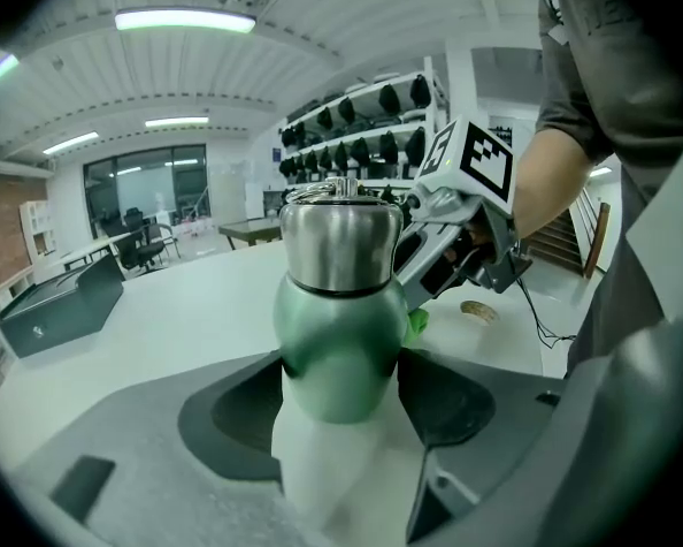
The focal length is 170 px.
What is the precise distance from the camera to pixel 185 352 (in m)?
0.136

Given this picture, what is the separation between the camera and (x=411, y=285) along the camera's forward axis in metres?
0.132

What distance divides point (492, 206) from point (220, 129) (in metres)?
6.133

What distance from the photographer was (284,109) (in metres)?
2.642

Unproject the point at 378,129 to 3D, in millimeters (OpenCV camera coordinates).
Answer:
(300, -1138, 1116)

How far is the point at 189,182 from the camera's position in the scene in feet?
11.162

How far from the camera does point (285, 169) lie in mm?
2052

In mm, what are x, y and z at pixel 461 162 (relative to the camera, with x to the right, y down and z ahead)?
(88, -80, 98)

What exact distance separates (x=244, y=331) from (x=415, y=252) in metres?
0.197

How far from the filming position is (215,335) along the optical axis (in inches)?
6.50

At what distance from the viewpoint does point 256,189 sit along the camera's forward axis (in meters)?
4.670

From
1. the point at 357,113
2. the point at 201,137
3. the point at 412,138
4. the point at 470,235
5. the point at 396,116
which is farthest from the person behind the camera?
the point at 201,137

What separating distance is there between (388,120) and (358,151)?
46.4 cm

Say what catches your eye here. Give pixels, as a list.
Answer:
- upright drink container (342, 318)

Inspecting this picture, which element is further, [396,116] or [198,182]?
[198,182]

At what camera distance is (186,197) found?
11.416ft

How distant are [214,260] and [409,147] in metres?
1.280

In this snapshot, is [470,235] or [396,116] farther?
[396,116]
